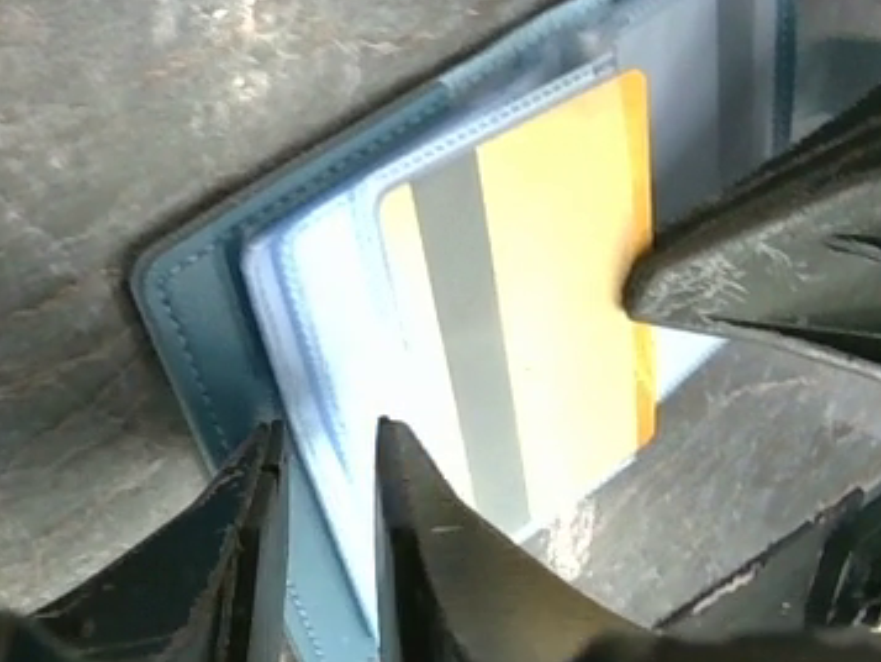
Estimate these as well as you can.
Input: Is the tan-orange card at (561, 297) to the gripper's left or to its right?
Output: right
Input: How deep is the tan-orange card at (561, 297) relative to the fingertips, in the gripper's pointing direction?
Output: 36 millimeters
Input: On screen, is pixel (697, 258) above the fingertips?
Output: yes
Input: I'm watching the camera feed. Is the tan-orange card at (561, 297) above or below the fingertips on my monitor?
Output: above
